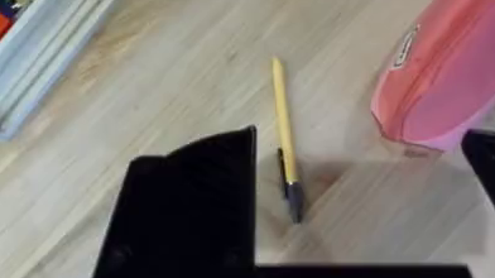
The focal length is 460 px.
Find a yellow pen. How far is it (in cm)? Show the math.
Location: (292, 186)
Edges: (272, 61), (298, 221)
Size in the image = √((298 − 272)² + (221 − 61)²) = 162 px
True size ≈ 14.1 cm
Depth = focal length × true size ÷ size in the image = 460 × 14.1 ÷ 162 = 40.0 cm
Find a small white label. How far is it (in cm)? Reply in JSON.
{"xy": [407, 42], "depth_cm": 35.3}
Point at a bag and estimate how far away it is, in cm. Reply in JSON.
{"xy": [494, 17], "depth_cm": 31.8}
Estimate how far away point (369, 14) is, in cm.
41.8
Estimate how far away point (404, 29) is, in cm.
41.0
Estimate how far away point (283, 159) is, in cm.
39.4
